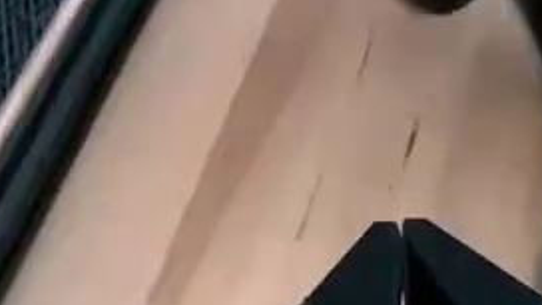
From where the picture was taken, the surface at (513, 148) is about 0.24 metres away.
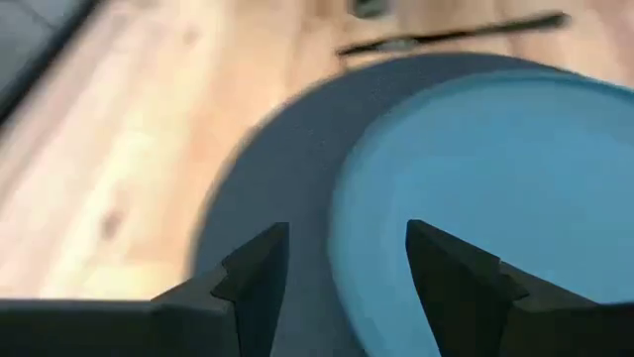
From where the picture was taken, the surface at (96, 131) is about 0.36 metres away.
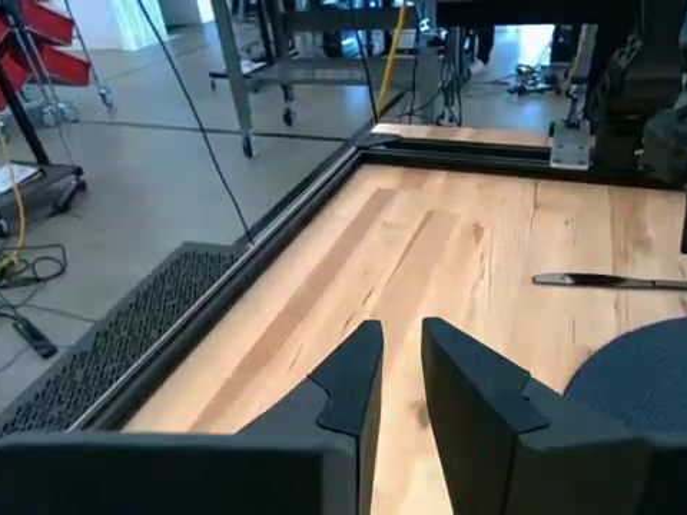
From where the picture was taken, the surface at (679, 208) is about 0.55 metres away.
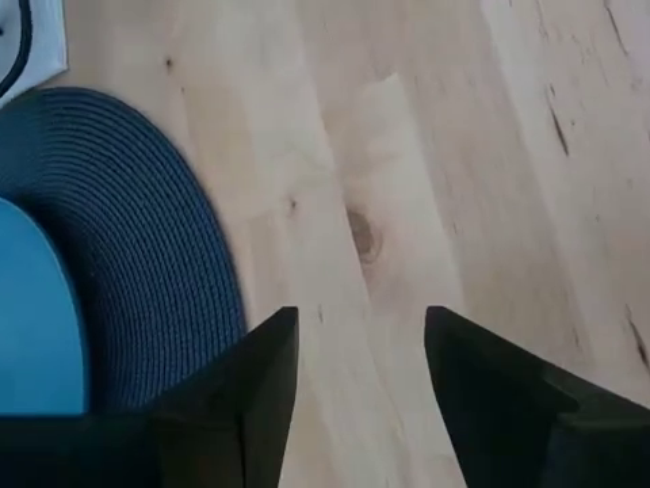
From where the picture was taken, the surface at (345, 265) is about 0.22 metres away.
